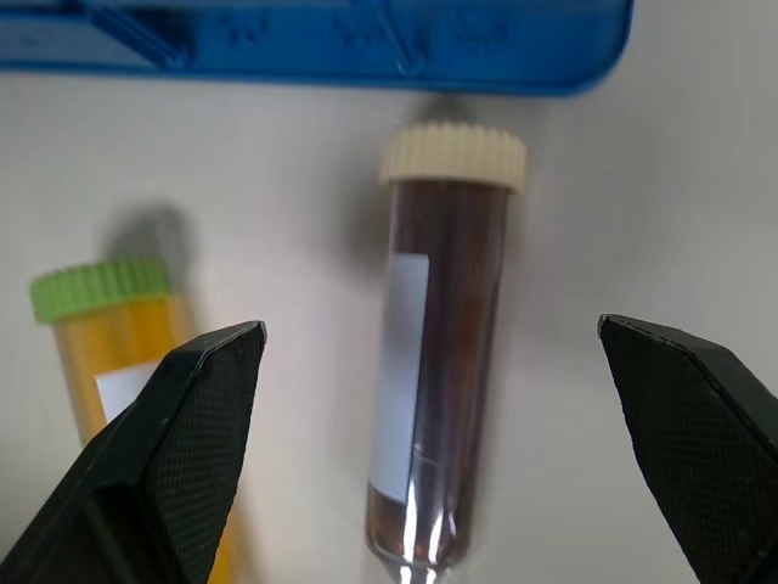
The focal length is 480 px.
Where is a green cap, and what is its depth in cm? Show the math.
Pixel: (68, 292)
Opposite edges: (33, 301), (166, 271)
Size in pixels = √((166 − 33)² + (301 − 271)²) = 136 px
Physical size ≈ 3.7 cm
Depth = focal length × physical size / size in pixels = 480 × 3.7 / 136 = 13.1 cm
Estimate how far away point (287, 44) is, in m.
0.142
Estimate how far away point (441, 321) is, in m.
0.117
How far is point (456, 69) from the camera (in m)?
0.135
